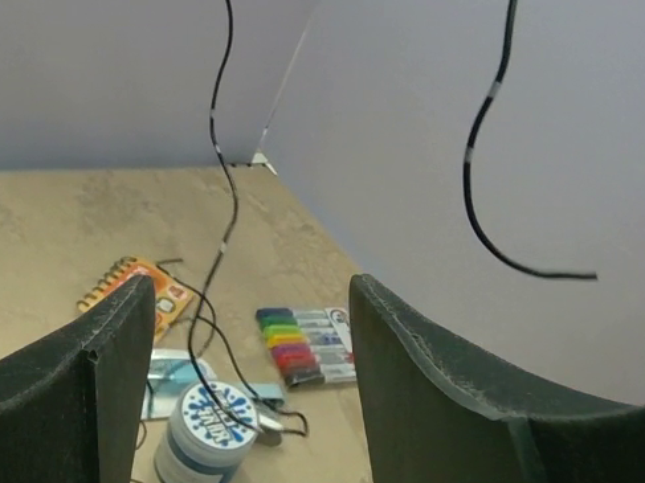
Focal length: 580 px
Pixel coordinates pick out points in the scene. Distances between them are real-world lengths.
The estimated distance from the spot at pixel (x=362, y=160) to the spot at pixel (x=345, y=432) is 36.6 centimeters.
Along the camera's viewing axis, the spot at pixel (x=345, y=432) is 55.5 centimeters out.
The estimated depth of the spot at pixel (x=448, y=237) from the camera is 68.9 centimeters.
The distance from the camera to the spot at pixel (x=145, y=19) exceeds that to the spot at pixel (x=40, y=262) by 12.1 centimeters.
